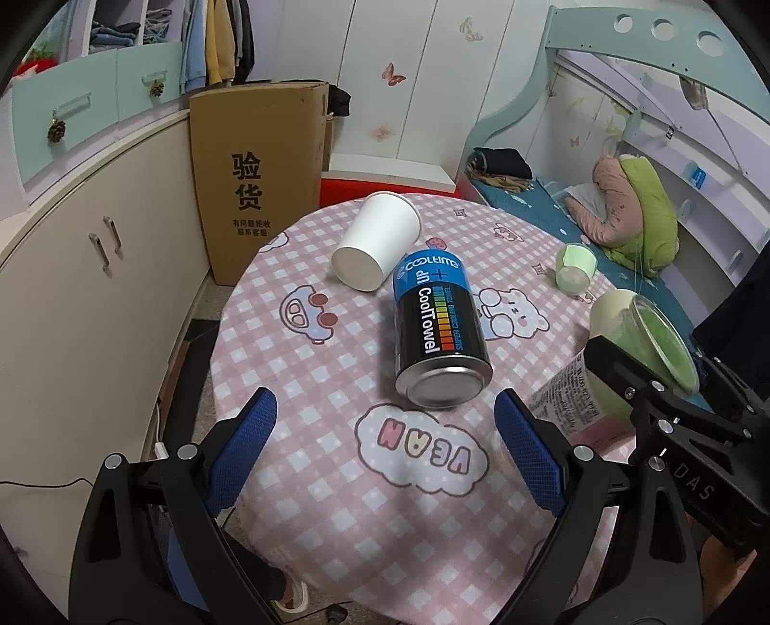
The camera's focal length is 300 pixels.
Edge to edge, the dark can spans 5.7 centimetres.
The dark can appears at a camera distance of 16.8 centimetres.
The distance from the camera to the white paper cup located at (386, 226) comes out to 26.8 centimetres.
Seen from the camera, the cardboard box located at (255, 137) lies at a depth of 75.3 centimetres.
